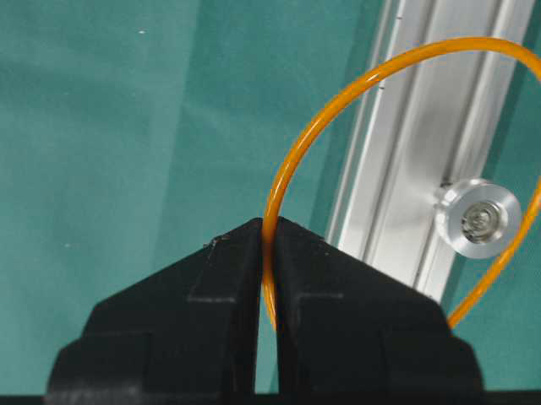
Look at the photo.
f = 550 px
- depth offset the spot at pixel column 263, row 326 relative to the spot at pixel column 58, row 78: 5.1 cm
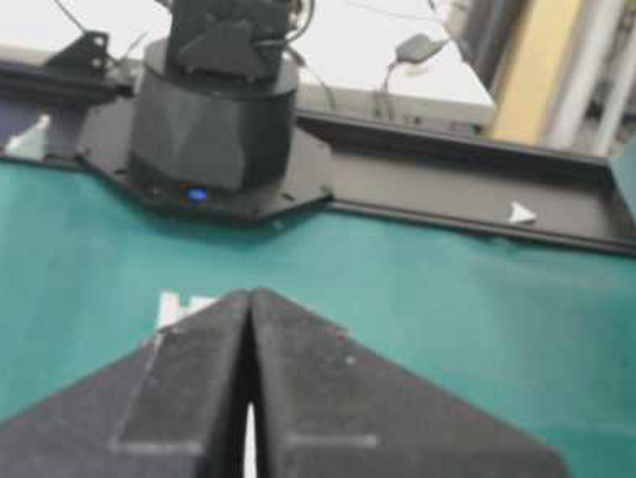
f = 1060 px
- depth offset the spot at pixel column 568, row 159 relative to the spot at pixel column 107, row 256: 27.9 cm
